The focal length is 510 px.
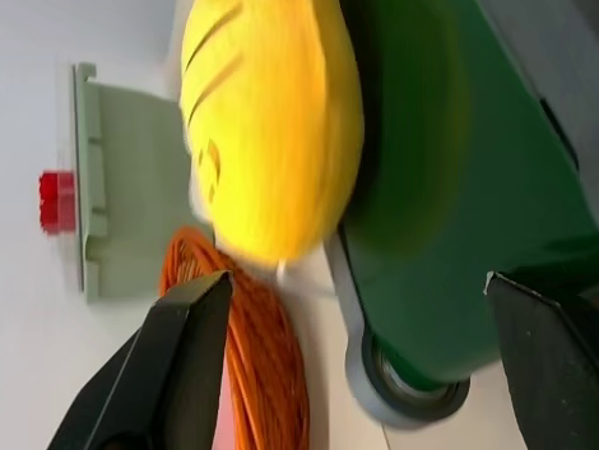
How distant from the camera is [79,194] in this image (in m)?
0.528

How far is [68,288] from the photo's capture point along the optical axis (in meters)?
0.595

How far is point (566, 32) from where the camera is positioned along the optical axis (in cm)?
8.1

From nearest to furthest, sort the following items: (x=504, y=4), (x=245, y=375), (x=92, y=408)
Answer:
(x=92, y=408), (x=504, y=4), (x=245, y=375)

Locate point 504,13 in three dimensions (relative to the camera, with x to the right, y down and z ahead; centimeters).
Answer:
(3.7, -3.9, 9.3)

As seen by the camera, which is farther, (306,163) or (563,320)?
(306,163)

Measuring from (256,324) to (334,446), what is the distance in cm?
9.1

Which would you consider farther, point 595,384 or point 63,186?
point 63,186

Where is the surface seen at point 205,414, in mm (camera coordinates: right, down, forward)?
(-15, 30, 78)

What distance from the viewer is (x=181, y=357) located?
0.222ft

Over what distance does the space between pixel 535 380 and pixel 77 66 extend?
635 millimetres

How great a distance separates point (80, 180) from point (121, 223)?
61mm

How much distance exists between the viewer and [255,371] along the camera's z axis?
0.994 feet

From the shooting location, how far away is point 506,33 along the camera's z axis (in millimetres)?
92

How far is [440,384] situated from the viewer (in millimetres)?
133

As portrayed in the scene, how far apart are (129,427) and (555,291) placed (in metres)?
0.068

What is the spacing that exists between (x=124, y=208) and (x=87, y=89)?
6.24 inches

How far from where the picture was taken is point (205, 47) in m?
0.148

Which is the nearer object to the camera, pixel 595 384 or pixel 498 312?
pixel 595 384

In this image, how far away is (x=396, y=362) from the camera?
14.3cm

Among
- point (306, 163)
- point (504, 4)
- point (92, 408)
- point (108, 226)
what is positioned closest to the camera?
point (92, 408)

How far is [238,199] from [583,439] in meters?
0.101

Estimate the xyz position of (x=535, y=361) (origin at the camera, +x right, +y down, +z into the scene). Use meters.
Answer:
(0.039, 0.022, 0.079)
